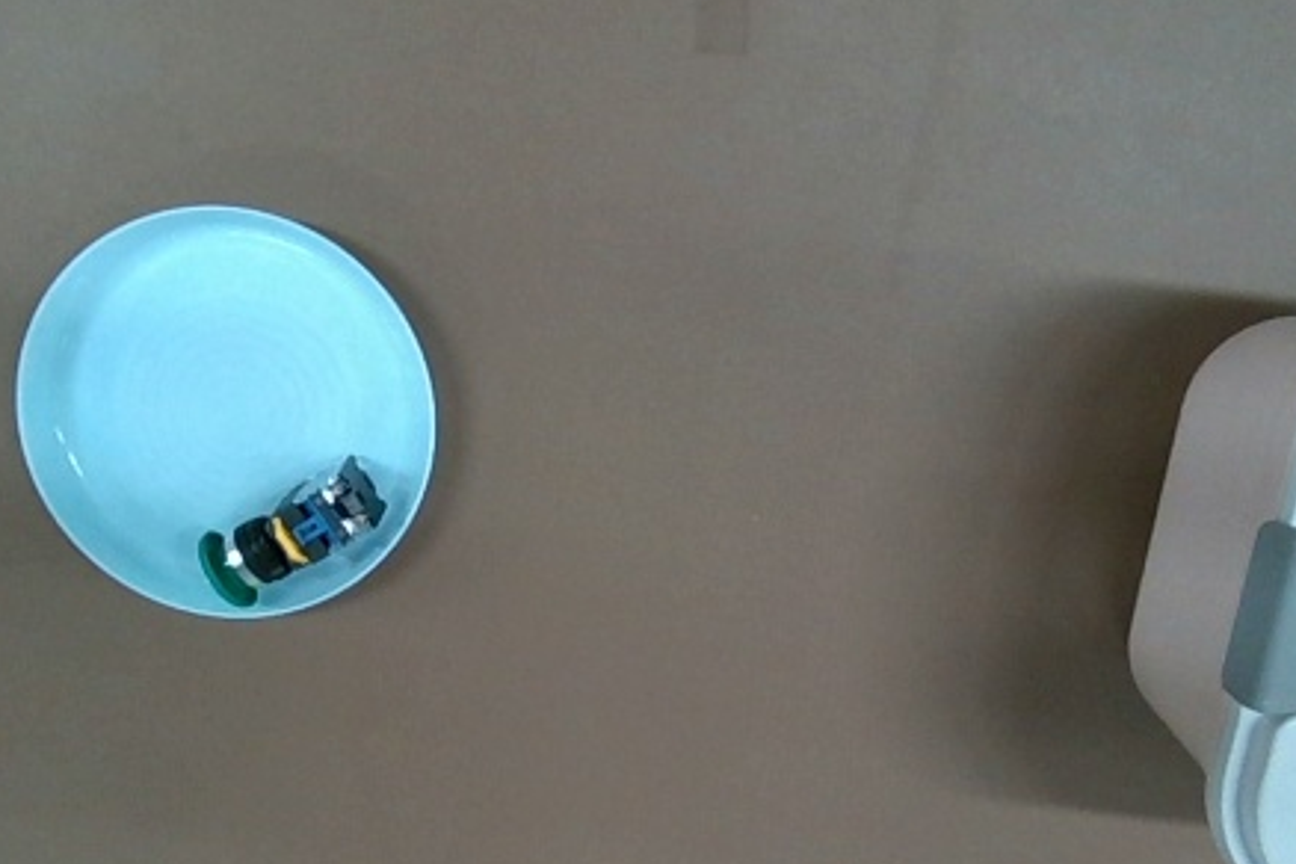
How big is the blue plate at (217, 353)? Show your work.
Physical size: about 18.4 cm
Opposite edges: (19, 412), (433, 412)
Size in pixels = 433 - 19 = 414 px
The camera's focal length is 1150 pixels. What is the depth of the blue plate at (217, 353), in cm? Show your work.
Depth = focal length * physical size / size in pixels = 1150 * 18.4 / 414 = 51.1 cm
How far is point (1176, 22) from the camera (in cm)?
48.2
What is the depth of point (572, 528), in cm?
53.4
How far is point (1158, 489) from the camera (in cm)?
52.8
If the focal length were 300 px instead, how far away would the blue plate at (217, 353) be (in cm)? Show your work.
Depth = focal length * physical size / size in pixels = 300 * 18.4 / 414 = 13.3 cm
